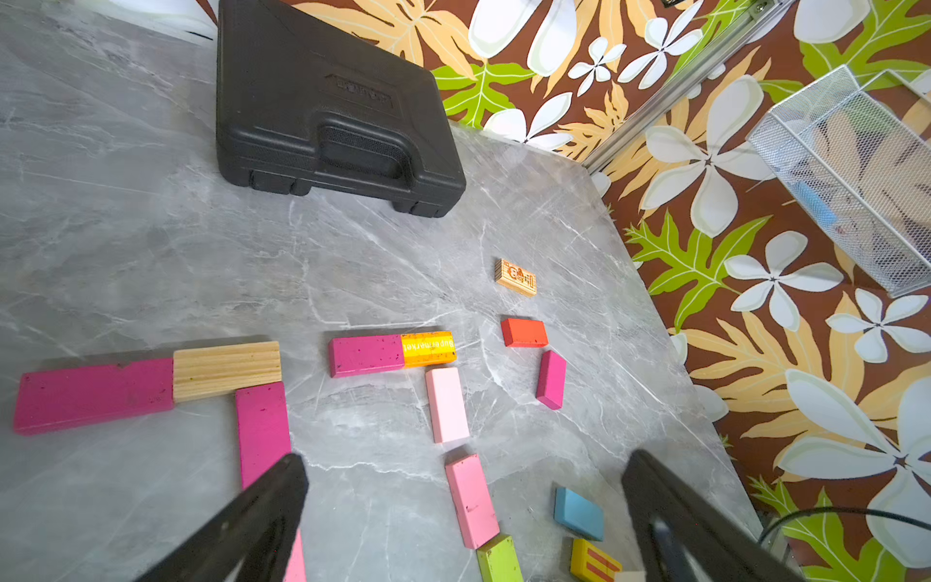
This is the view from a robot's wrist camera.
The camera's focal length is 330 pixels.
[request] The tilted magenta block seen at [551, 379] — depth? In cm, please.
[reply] 38.8 cm
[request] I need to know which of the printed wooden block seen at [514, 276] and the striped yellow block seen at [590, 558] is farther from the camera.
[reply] the printed wooden block
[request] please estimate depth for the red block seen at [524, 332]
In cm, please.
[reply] 39.4 cm
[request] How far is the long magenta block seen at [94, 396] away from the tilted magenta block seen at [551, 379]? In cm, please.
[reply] 37.5 cm
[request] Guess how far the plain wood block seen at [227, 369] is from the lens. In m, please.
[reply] 0.219 m
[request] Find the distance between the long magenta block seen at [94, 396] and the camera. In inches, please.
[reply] 7.1 in
